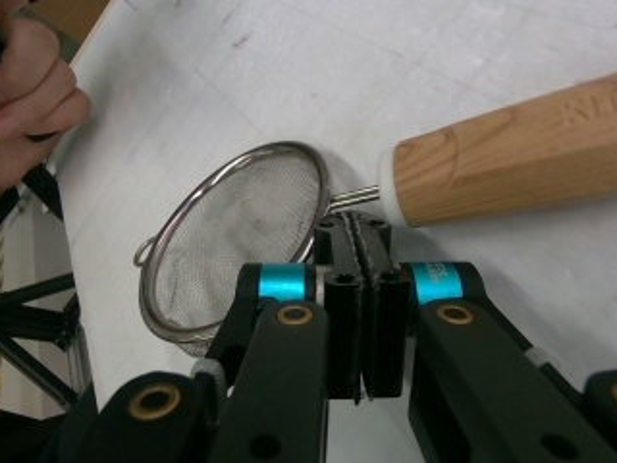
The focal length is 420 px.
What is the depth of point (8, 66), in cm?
20.7
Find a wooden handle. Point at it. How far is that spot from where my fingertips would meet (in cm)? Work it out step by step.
Where the fingertips would meet: at (337, 255), depth ≈ 11.2 cm
Wooden handle: at (610, 137), depth ≈ 7.1 cm
Ahead = object depth - fingertip depth = 7.1 - 11.2 = -4.1 cm
Right of the fingertips ≈ 4.3 cm
Down from the fingertips ≈ -2.2 cm
Straight-line distance = √(ahead² + right² + down²) = √((-4.1)² + 4.3² + (-2.2)²) = 6.3 cm
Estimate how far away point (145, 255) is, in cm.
18.3
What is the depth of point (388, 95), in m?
0.126
